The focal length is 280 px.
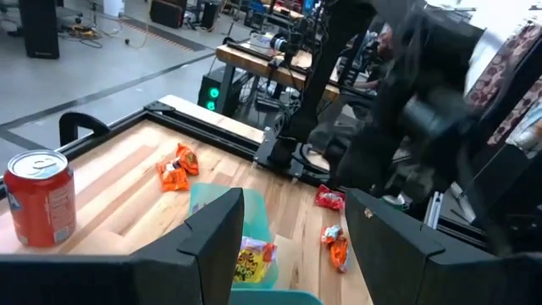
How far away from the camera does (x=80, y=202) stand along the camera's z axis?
0.442m

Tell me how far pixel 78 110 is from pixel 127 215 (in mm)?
2218

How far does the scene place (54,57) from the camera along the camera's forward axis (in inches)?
108.38

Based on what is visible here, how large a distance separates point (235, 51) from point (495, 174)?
8.131 feet

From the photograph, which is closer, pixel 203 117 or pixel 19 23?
pixel 203 117

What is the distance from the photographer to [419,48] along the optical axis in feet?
0.951

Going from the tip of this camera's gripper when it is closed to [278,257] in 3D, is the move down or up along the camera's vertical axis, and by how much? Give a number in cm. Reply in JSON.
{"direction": "down", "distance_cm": 15.9}

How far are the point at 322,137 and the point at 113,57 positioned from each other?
368.1 cm

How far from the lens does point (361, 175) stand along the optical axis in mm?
338

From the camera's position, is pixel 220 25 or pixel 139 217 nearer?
pixel 139 217

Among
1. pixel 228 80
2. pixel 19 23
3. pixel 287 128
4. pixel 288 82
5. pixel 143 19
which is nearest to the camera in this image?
pixel 287 128

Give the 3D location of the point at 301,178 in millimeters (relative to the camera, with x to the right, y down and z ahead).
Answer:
(71, 59, 693)

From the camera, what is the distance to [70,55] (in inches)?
116.46

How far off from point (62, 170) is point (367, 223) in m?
0.377

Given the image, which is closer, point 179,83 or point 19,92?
point 19,92

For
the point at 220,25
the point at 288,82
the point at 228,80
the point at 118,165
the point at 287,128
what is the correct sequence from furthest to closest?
the point at 220,25 > the point at 228,80 > the point at 288,82 > the point at 287,128 > the point at 118,165

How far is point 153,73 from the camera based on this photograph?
324.5cm

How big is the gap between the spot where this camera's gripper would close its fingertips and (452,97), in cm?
25.0

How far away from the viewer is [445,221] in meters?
0.706

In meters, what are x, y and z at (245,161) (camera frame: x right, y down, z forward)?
(-0.070, 0.016, 0.695)

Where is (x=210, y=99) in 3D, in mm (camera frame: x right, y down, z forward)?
(-510, -453, 2245)

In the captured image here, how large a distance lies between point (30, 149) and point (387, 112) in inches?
83.66

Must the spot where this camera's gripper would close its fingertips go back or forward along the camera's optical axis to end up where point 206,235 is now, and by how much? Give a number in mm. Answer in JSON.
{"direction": "back", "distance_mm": 43}

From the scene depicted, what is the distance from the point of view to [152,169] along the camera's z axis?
1.848ft

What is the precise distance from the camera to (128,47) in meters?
3.680

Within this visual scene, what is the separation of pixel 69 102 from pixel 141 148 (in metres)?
2.181

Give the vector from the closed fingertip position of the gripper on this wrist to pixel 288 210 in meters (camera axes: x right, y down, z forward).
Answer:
(0.023, 0.100, 0.478)
